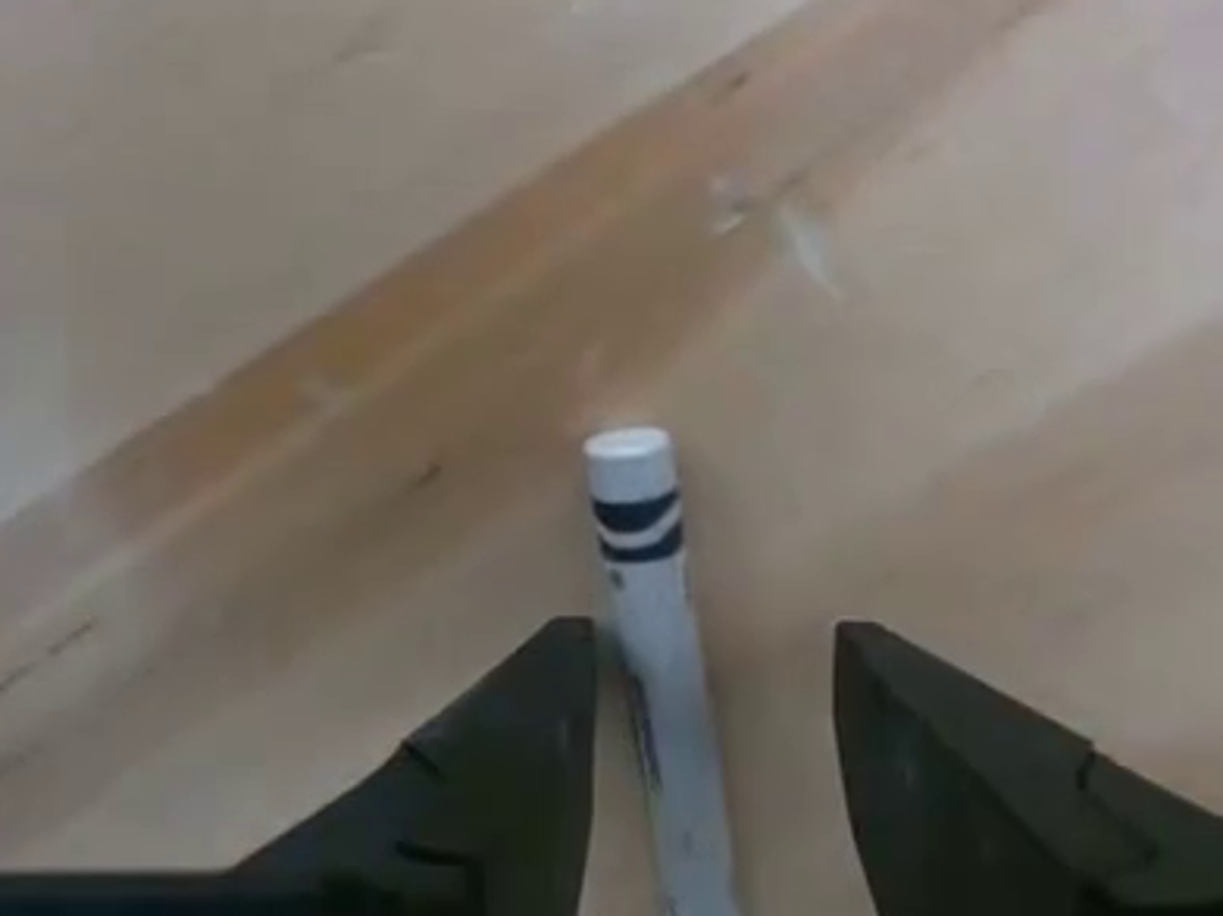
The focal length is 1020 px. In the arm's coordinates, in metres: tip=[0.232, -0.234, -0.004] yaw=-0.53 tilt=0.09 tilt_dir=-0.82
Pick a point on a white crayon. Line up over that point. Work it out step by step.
White crayon: pixel (633, 473)
Going straight down, the gripper lands at: (718, 663)
Error right in the image ~ -0.011 m
Error up in the image ~ 0.024 m
Image right, in the arm's axes = (cos(yaw), sin(yaw)) = (cos(-0.53), sin(-0.53)) = (0.863, -0.506)
Image up, in the arm's axes = (-sin(yaw), cos(yaw)) = (0.506, 0.863)
Move = error right * image right + error up * image up = -0.011 * (0.863, -0.506) + 0.024 * (0.506, 0.863) = (0.003, 0.026) m
New position = tip + move = (0.232, -0.234) + (0.003, 0.026) = (0.235, -0.208) m
Distance to move = sqrt(0.003**2 + 0.026**2) = 0.026 m
Lined up before moving (within 0.02 m)? 0.026 >= 0.02, so no
